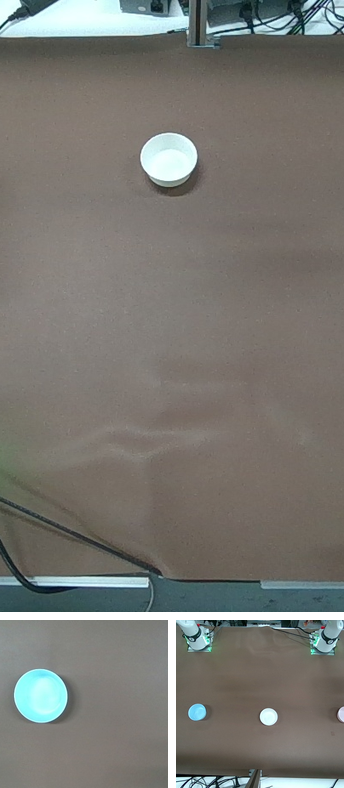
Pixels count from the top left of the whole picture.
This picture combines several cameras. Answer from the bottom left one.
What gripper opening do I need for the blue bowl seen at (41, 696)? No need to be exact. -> Approx. 12cm
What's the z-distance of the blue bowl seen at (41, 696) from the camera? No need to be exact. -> Approx. 56cm
